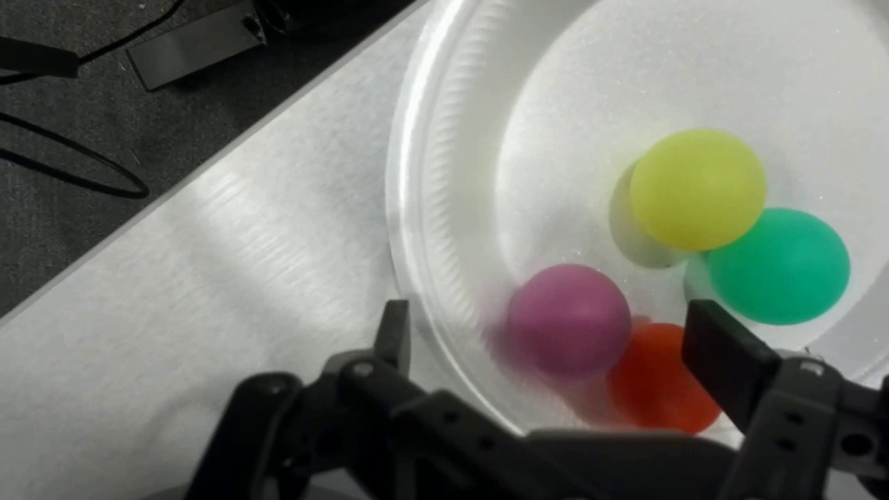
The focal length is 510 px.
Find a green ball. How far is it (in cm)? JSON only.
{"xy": [779, 273], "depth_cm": 16.1}
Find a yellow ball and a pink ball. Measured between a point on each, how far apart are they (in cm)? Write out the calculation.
Yellow ball: pixel (699, 174), depth ≈ 15.4 cm
Pink ball: pixel (569, 310), depth ≈ 15.9 cm
Difference in the image plane ≈ 5.6 cm
Depth difference = 15.9 - 15.4 = 0.5 cm
Total distance = sqrt(difference in the image plane^2 + depth difference^2) = sqrt(5.6^2 + 0.5^2) = 5.6 cm
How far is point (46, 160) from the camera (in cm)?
91.7
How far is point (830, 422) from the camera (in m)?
0.090
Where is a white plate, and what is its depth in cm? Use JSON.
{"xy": [551, 85], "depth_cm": 17.8}
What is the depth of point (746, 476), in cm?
7.5
